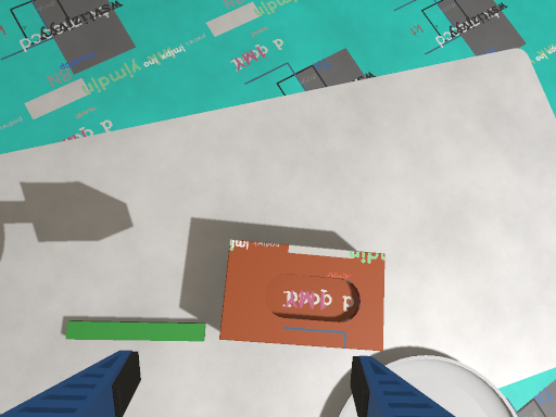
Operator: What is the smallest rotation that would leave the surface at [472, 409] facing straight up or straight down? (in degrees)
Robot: Approximately 0 deg
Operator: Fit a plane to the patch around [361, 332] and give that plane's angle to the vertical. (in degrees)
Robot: Approximately 90 deg
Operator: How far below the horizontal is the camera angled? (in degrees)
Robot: Approximately 77 deg
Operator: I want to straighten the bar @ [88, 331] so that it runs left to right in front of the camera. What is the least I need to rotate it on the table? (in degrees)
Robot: Approximately 2 deg
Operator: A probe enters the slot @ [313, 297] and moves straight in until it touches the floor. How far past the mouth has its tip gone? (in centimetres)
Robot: Approximately 0.6 cm
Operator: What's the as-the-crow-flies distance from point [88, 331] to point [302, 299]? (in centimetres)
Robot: Approximately 14.7 cm
